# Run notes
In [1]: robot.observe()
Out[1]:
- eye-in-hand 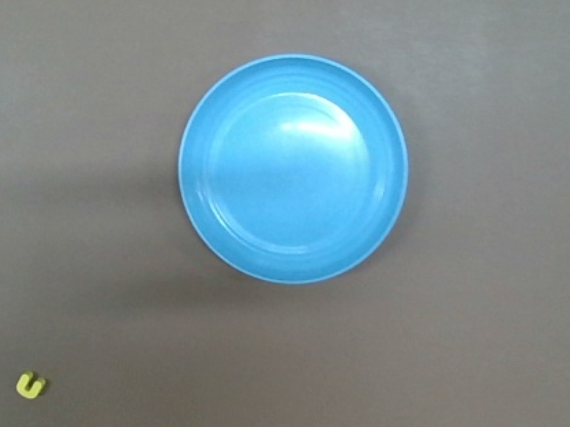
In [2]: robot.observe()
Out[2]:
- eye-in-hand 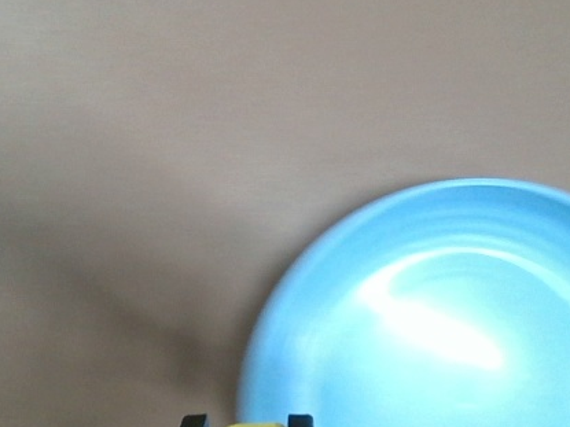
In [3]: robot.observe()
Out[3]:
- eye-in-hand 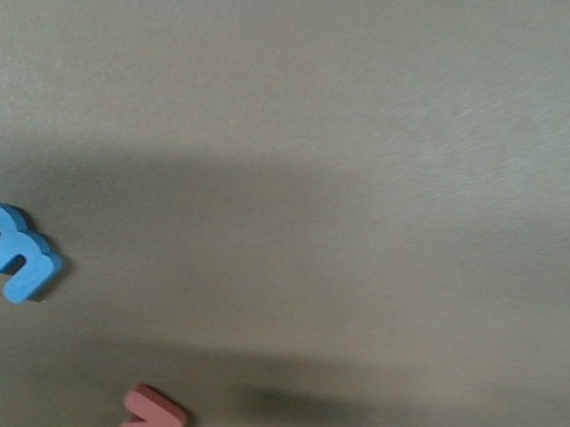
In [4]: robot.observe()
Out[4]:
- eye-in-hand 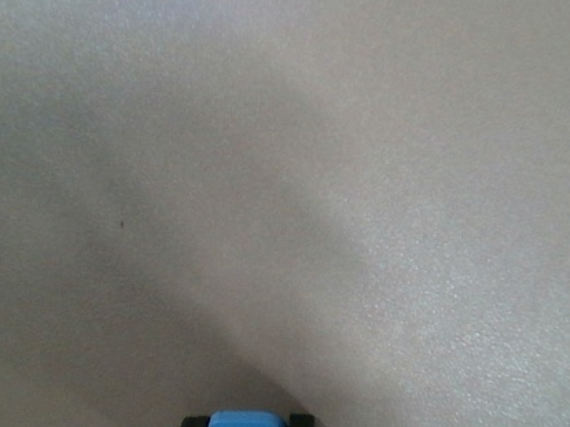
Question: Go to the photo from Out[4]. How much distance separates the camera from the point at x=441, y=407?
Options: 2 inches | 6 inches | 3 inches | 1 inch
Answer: 6 inches

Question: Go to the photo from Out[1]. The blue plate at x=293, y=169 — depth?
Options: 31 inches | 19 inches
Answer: 19 inches

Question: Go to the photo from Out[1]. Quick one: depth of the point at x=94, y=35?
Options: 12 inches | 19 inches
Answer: 19 inches

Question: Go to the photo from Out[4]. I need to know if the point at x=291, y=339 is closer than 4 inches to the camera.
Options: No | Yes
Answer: No

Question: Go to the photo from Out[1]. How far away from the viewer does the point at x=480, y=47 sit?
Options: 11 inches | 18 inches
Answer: 18 inches

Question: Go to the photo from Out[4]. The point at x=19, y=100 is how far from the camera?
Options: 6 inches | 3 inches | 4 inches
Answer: 6 inches

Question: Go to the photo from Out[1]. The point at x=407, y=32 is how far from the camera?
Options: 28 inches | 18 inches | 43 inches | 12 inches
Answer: 18 inches

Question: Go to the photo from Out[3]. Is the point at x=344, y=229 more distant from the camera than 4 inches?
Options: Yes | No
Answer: Yes

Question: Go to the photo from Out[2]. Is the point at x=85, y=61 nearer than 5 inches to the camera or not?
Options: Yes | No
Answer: No

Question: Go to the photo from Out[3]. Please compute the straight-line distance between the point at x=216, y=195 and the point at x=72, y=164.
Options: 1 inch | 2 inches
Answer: 2 inches

